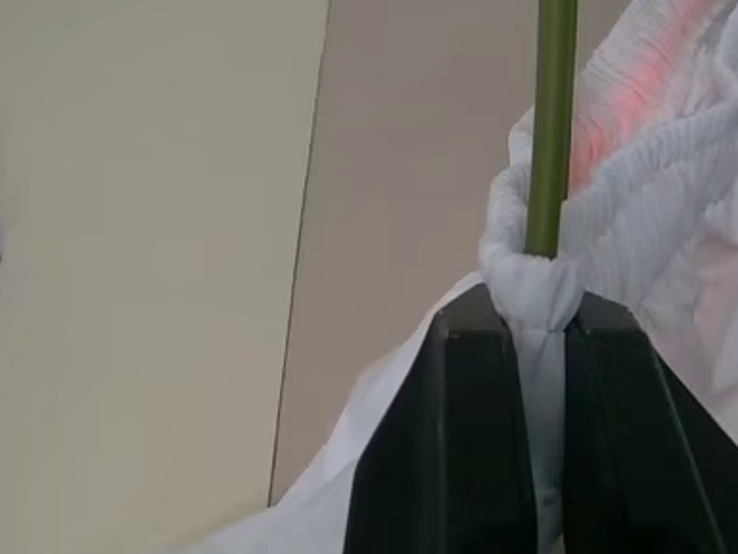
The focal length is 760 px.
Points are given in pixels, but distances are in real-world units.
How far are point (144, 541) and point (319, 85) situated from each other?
22.3 centimetres

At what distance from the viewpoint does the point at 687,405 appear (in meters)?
0.067

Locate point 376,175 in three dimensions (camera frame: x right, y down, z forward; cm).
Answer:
(0.4, -4.5, 33.7)

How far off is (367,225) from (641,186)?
23.1 centimetres

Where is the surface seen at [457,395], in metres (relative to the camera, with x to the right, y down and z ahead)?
(0.008, 0.011, 0.068)

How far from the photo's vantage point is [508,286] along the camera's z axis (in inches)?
3.00

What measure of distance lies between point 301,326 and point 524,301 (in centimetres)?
24.3

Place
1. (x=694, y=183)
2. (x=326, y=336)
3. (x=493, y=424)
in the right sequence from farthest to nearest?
(x=326, y=336), (x=694, y=183), (x=493, y=424)

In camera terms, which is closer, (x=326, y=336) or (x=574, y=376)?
(x=574, y=376)

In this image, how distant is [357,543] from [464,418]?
0.014m

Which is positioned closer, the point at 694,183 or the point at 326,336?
the point at 694,183

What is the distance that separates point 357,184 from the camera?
339 mm

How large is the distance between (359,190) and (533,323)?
265 mm

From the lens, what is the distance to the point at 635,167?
9.7 cm

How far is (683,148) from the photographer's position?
0.103 meters

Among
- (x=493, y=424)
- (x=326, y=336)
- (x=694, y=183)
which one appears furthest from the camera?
(x=326, y=336)

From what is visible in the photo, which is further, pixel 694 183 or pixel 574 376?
pixel 694 183

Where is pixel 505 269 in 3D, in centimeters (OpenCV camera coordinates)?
(1.4, -0.1, 7.6)

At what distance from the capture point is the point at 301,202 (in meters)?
0.350

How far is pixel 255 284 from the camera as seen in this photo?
338 millimetres

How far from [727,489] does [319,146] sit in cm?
31.5

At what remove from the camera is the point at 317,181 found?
351 mm

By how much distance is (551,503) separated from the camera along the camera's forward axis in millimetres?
75
